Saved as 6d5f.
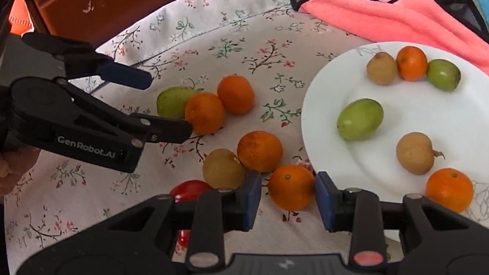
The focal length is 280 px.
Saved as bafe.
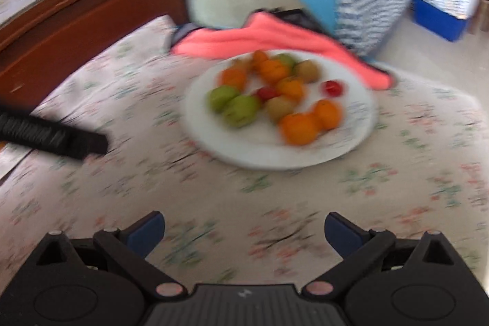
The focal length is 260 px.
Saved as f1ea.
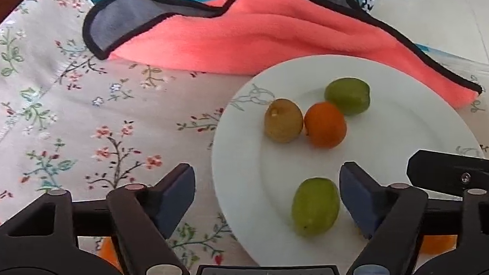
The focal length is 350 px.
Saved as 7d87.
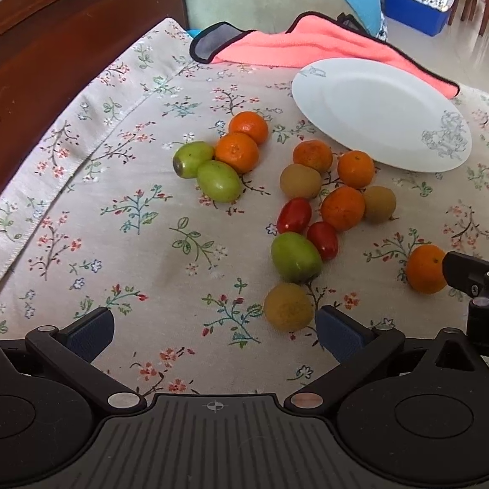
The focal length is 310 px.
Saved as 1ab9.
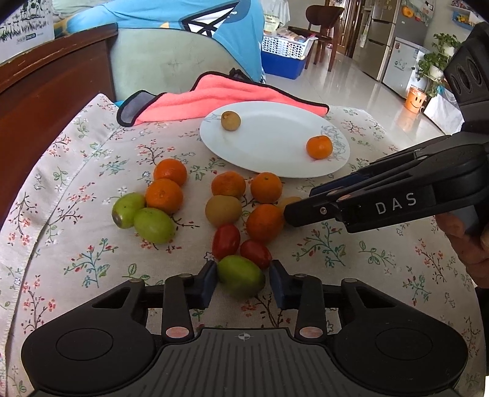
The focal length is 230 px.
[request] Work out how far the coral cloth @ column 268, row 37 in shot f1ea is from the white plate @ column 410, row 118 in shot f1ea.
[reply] approx. 13.5cm
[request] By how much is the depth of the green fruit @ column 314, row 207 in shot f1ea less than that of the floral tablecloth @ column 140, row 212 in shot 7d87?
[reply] 5.0cm
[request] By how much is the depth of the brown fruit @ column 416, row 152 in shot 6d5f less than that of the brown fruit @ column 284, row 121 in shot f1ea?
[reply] 6.0cm
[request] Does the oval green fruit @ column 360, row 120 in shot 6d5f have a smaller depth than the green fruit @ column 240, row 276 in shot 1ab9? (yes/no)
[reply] no
